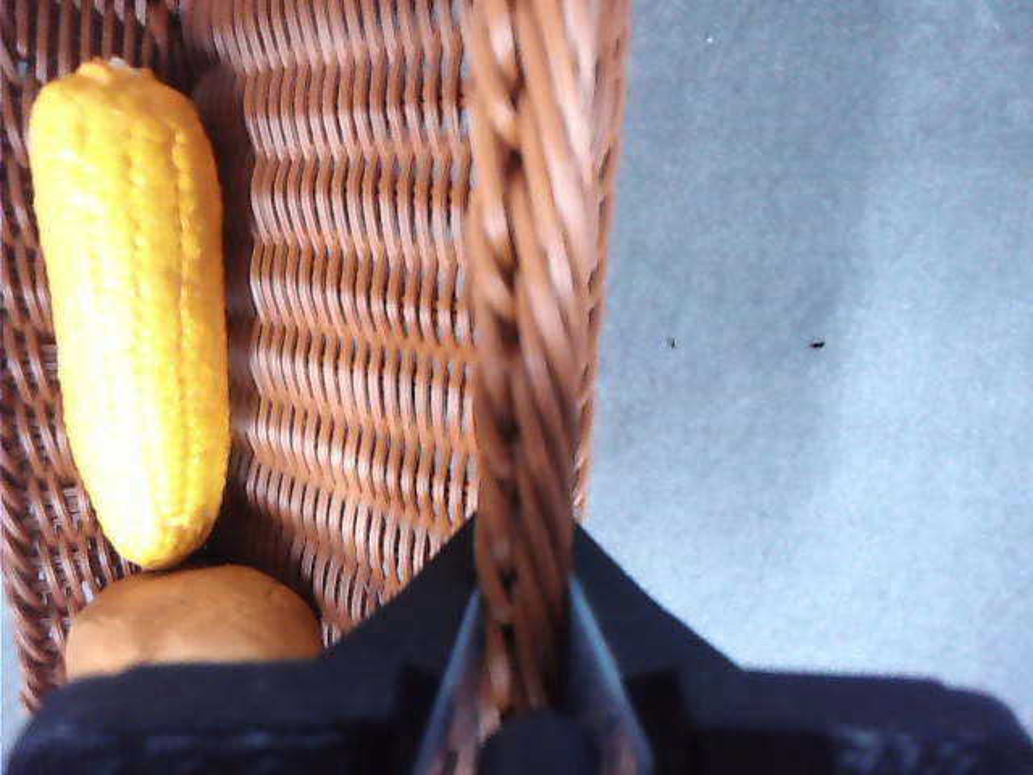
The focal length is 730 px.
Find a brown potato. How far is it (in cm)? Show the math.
Location: (186, 620)
Edges: (70, 629), (309, 607)
Apparent span = √((309 − 70)² + (629 − 607)²) = 240 px
True span ≈ 6.4 cm
Depth = focal length × true span ÷ apparent span = 730 × 6.4 ÷ 240 = 19.5 cm
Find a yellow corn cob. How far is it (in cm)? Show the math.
Location: (139, 305)
Edges: (107, 62), (178, 562)
Apparent span = √((178 − 107)² + (562 − 62)²) = 505 px
True span ≈ 13.4 cm
Depth = focal length × true span ÷ apparent span = 730 × 13.4 ÷ 505 = 19.4 cm
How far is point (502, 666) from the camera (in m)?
0.104
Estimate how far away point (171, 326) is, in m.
0.191
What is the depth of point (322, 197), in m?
0.187
